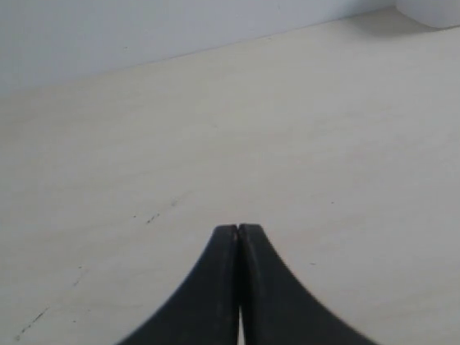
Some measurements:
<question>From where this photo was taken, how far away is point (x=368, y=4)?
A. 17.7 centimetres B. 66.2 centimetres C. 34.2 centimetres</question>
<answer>B</answer>
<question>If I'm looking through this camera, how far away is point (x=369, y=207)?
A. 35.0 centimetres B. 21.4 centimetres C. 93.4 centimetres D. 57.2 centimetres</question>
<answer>A</answer>
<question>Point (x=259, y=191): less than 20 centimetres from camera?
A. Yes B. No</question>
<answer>B</answer>
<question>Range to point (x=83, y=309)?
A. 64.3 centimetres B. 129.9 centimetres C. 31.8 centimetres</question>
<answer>C</answer>
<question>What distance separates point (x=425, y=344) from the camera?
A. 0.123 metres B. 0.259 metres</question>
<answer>B</answer>
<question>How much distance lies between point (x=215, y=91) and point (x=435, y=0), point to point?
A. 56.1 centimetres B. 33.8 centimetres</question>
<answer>B</answer>
